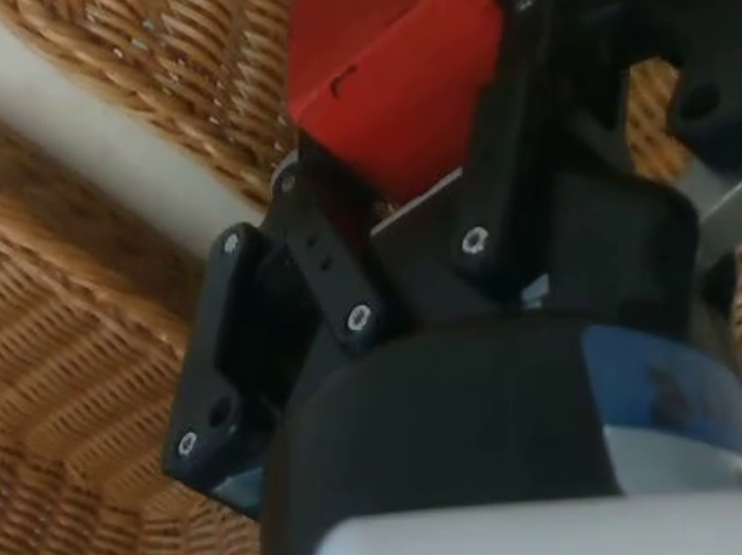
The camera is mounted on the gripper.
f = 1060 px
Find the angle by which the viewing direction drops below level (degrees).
42 deg
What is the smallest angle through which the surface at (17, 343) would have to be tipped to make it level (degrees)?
1 deg
